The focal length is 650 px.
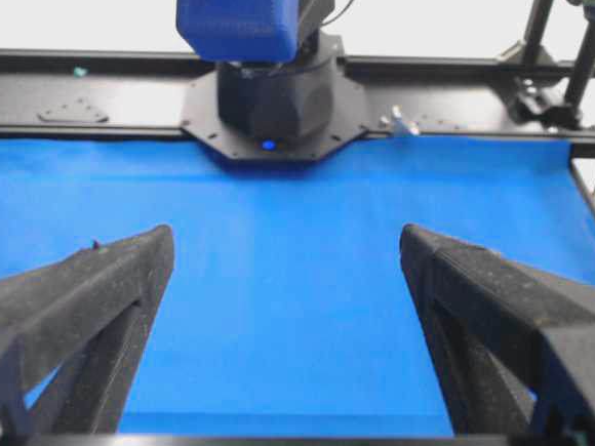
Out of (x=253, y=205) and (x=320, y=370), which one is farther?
(x=253, y=205)

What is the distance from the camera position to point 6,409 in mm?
89

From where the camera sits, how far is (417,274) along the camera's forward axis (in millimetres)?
152

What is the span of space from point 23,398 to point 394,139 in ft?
2.008

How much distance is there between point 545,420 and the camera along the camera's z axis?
9.1 cm

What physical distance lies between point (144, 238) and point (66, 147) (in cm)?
55.9

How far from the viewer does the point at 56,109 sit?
2.389 ft

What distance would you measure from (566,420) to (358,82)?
2.410 ft

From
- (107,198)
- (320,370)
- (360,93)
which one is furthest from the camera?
(360,93)

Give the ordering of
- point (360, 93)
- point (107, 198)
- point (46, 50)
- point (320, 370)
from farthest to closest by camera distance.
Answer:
point (46, 50) > point (360, 93) > point (107, 198) > point (320, 370)

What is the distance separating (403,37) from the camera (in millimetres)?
887

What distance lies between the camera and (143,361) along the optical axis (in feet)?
1.595

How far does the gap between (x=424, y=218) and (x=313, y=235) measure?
0.107 meters

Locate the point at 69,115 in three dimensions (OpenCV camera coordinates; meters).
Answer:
(-0.255, -0.120, 0.719)

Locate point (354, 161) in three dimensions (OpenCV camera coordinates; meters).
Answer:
(0.058, -0.063, 0.665)

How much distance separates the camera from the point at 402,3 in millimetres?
968

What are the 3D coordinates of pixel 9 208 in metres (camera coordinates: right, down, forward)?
(-0.270, -0.013, 0.603)

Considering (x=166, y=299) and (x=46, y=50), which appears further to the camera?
(x=46, y=50)

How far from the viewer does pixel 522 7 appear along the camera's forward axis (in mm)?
970

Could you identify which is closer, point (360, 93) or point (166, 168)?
point (166, 168)

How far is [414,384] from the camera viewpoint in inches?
18.97

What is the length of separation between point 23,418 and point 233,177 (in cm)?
55.7

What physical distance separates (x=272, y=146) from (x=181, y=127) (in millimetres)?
101
